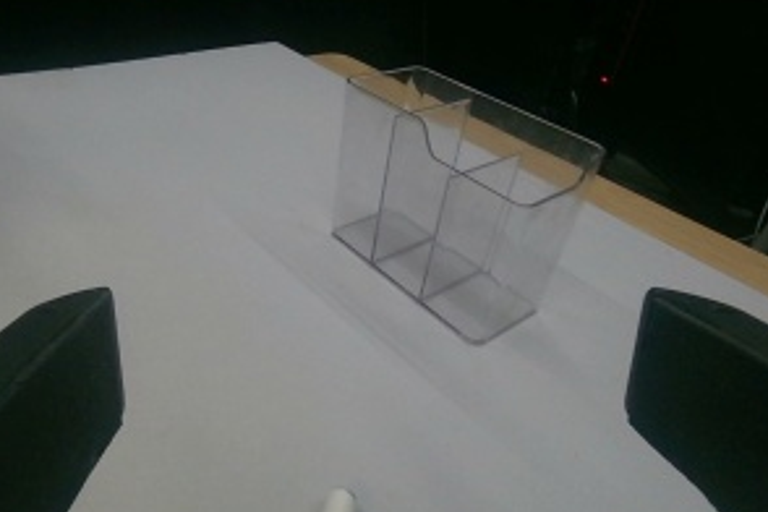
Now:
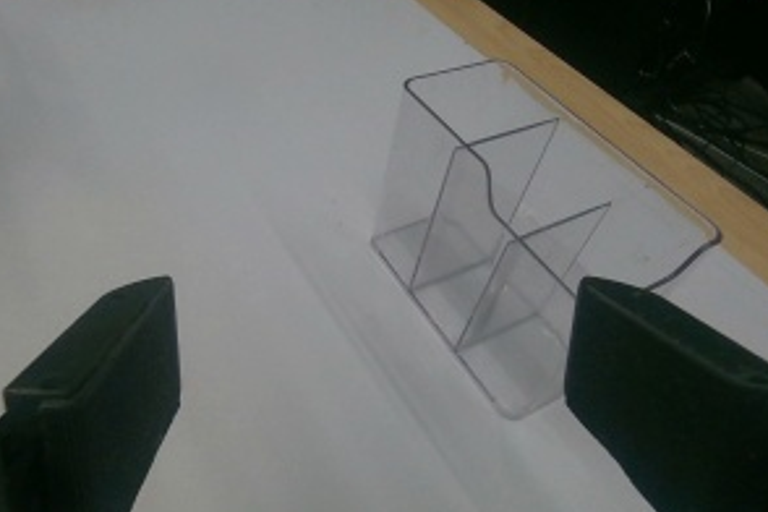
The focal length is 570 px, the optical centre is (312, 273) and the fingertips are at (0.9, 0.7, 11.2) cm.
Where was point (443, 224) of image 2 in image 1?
[390, 215]
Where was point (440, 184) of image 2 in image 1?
[386, 152]
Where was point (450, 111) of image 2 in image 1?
[388, 94]
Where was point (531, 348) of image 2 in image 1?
[481, 293]
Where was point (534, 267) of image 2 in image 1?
[478, 191]
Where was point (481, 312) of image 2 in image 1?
[434, 271]
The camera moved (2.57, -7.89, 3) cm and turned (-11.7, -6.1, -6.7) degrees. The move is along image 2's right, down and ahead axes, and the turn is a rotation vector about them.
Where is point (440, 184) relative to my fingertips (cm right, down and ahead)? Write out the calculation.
In image 1: (386, 152)
Lens distortion: small
Corrected for the turn = (386, 152) rotated by (11.7, 6.1, 6.7) degrees = (478, 33)
Disparity in y = 33 - 184 = -151 px
Pixels from centre = 33 - 273 = -240 px
Depth = (focal length * move down - pixels from centre * move ahead) / disparity = (570 * (-7.89) - (-240) * 3) / (-151) = (-4497.3 - (-720)) / (-151) = -3777.3 / (-151) = 25.0 cm
Right of the camera = (x - centre x) * depth / focal length = (440 - 312) * 25.0 / 570 = 5.6 cm
Down from the camera = (y - centre y) * depth / focal length = (184 - 273) * 25.0 / 570 = -3.9 cm
From the fingertips = (right, down, depth) - fingertips = (5.6, -3.9, 25.0) - (0.9, 0.7, 11.2) = (4.7, -4.6, 13.8) cm
Between the fingers? no
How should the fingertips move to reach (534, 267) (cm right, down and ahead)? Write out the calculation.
In image 1: (478, 191)
Lens distortion: small
Corrected for the turn = (478, 191) rotated by (11.7, 6.1, 6.7) degrees = (573, 87)
Disparity in y = 87 - 267 = -180 px
Pixels from centre = 87 - 273 = -186 px
Depth = (focal length * move down - pixels from centre * move ahead) / disparity = (570 * (-7.89) - (-186) * 3) / (-180) = (-4497.3 - (-558)) / (-180) = -3939.3 / (-180) = 21.9 cm
Right of the camera = (x - centre x) * depth / focal length = (534 - 312) * 21.9 / 570 = 8.5 cm
Down from the camera = (y - centre y) * depth / focal length = (267 - 273) * 21.9 / 570 = -0.2 cm
From the fingertips = (right, down, depth) - fingertips = (8.5, -0.2, 21.9) - (0.9, 0.7, 11.2) = (7.6, -0.9, 10.7) cm
Between the fingers? no
